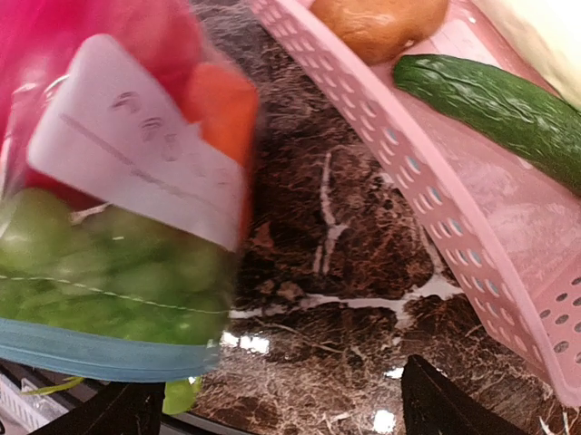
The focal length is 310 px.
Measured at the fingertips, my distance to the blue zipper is 5 cm.
